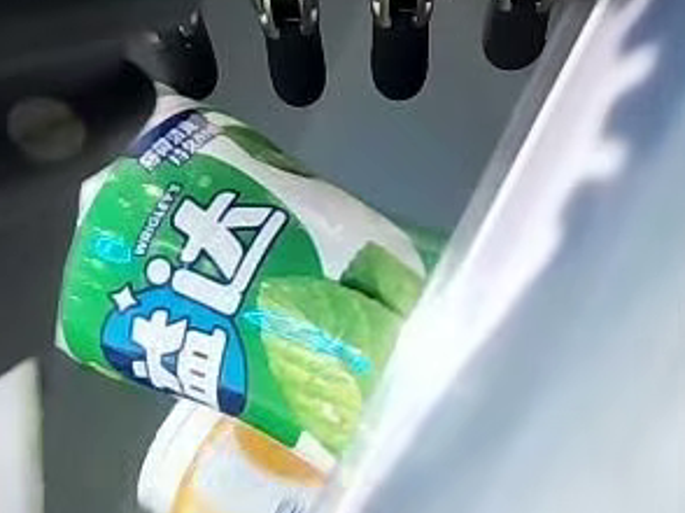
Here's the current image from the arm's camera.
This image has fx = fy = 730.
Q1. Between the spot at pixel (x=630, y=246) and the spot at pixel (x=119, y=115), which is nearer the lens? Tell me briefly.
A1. The spot at pixel (x=119, y=115), it seems.

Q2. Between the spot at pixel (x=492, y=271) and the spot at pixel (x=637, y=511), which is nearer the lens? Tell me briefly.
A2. The spot at pixel (x=637, y=511), it seems.

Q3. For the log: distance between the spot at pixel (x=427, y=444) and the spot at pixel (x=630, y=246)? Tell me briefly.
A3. Around 4.1 cm, point to point.

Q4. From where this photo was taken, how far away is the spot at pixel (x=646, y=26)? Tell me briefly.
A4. The depth is 10.5 cm.

